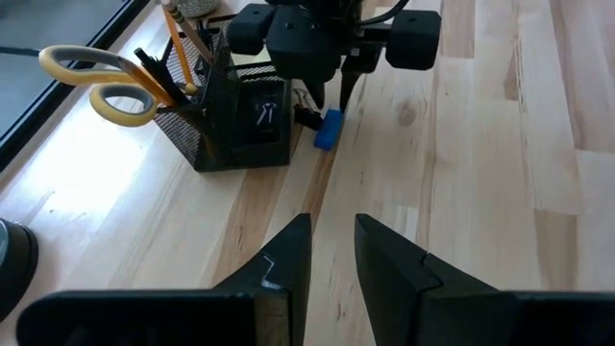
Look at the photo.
TCP to the yellow-handled scissors at column 96, row 78 along tool axis: 0.115 meters
left or right from the fingertips to the yellow-handled scissors at column 96, row 78: Left
hand-cam up/down offset from the gripper's centerline to the yellow-handled scissors at column 96, row 78: Up 0.046 meters
